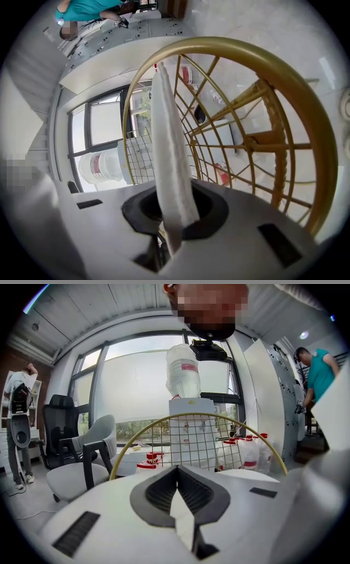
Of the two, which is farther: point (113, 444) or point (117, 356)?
point (117, 356)

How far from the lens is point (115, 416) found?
1.131 m

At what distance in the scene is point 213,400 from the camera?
1137mm

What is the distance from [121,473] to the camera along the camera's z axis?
0.743m

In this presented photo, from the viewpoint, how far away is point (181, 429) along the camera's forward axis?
47.3 centimetres

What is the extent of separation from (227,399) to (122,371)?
1.788 meters

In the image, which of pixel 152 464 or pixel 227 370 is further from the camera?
pixel 227 370

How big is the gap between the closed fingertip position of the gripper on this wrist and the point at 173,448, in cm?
37.5

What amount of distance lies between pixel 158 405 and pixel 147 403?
0.166 meters

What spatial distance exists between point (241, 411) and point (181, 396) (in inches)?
49.57

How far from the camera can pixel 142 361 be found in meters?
1.116

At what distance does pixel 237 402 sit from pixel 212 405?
1.096m

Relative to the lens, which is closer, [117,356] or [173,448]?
[173,448]

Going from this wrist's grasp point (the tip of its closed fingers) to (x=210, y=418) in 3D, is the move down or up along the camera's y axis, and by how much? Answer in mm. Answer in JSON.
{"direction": "up", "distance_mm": 87}

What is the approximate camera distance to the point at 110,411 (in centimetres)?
112.1

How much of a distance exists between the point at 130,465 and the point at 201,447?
748 millimetres

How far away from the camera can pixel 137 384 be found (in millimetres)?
1137

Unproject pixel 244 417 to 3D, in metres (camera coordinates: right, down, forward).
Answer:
(1.158, -0.113, 1.138)

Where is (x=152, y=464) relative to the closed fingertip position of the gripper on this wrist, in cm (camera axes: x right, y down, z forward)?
(-12.4, 15.3, 27.9)

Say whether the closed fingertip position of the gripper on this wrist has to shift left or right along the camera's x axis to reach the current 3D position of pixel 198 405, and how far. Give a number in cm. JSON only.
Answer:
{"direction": "right", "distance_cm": 13.4}

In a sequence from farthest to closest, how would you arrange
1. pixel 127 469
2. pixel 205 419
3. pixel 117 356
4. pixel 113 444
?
pixel 117 356, pixel 127 469, pixel 205 419, pixel 113 444

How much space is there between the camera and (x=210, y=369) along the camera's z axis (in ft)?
4.060

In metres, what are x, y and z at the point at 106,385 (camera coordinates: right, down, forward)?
(-1.170, -0.667, 1.088)

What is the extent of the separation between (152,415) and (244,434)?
1.551m

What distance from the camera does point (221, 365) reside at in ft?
4.056

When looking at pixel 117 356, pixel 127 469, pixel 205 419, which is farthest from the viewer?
pixel 117 356

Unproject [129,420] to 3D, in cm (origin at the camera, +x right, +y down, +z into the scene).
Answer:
(-70.2, -6.1, 115.8)
